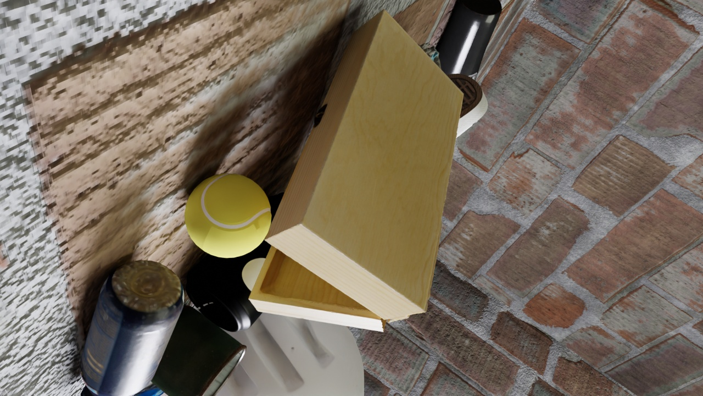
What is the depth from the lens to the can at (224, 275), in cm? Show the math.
Opposite edges: (269, 196), (243, 329)
True span across the view ≈ 14.2 cm
Span in pixels = √((269 − 243)² + (329 − 196)²) = 136 px
Focal length ≈ 500 px
Distance from the camera = focal length × true span / span in pixels = 500 × 14.2 / 136 = 52.2 cm
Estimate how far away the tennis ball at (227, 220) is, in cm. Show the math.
Opposite edges: (184, 216), (271, 216)
True span across the view ≈ 6.8 cm
Span in pixels = 271 − 184 = 87 px
Distance from the camera = focal length × true span / span in pixels = 500 × 6.8 / 87 = 39.1 cm
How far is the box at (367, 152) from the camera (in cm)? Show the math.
Opposite edges: (386, 12), (301, 317)
True span across the view ≈ 28.9 cm
Span in pixels = √((386 − 301)² + (317 − 12)²) = 317 px
Distance from the camera = focal length × true span / span in pixels = 500 × 28.9 / 317 = 45.6 cm
